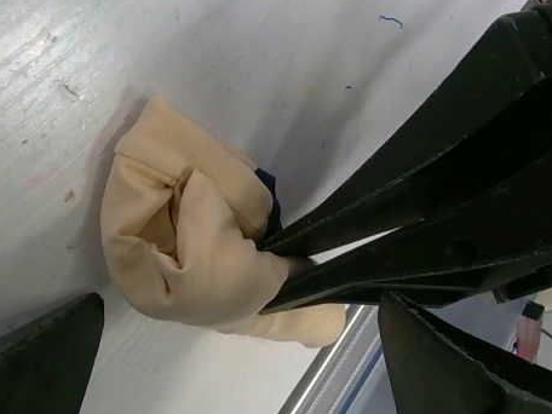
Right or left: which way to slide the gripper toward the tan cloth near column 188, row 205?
Left
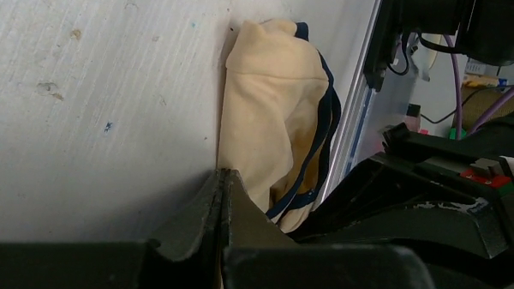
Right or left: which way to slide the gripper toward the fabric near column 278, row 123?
Right
